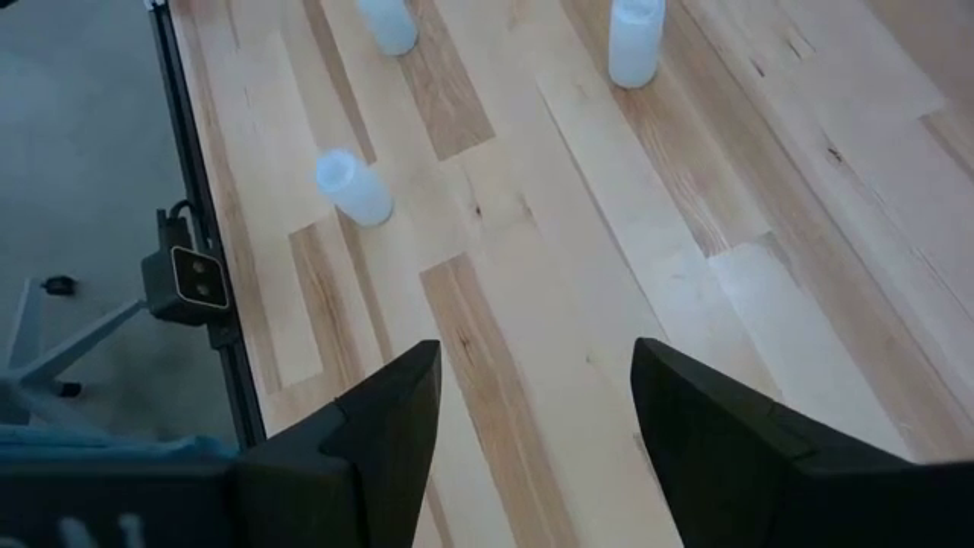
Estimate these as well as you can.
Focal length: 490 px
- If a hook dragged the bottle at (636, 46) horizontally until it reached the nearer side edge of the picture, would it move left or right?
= right
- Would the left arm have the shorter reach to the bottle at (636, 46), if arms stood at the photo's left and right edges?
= no
